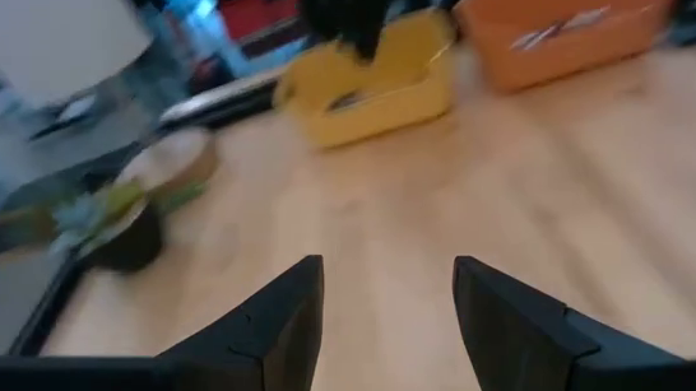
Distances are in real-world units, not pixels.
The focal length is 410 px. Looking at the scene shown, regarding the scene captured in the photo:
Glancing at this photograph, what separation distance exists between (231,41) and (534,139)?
7.759 ft

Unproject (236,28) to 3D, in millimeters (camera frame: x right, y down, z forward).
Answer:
(-626, -938, 2343)

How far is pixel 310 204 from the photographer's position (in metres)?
0.44

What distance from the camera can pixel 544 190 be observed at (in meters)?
0.34

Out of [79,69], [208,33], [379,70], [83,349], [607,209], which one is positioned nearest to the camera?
[607,209]

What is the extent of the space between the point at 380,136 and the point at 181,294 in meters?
0.28

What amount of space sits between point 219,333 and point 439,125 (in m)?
0.43

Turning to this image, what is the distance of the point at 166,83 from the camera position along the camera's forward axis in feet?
9.03

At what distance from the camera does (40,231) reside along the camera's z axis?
1.345ft

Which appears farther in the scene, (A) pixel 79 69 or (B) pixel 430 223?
(A) pixel 79 69

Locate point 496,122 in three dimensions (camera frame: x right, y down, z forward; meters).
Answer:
(0.158, -0.077, 0.435)

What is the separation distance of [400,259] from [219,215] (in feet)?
0.80

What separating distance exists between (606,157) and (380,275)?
0.713ft

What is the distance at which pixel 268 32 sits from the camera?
7.679 ft

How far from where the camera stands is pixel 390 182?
1.384ft

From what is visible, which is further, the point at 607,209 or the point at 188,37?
the point at 188,37

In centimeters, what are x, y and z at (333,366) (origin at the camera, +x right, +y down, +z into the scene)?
(-1.0, 12.1, 29.1)

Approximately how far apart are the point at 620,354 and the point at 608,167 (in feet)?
1.10

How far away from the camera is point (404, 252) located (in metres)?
0.35

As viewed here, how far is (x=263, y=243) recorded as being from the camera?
0.42 metres

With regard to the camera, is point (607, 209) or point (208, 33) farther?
point (208, 33)

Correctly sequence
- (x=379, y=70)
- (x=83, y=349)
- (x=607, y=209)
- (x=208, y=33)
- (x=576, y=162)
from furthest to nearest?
(x=208, y=33), (x=379, y=70), (x=83, y=349), (x=576, y=162), (x=607, y=209)

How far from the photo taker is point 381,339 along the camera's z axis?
29.3 centimetres
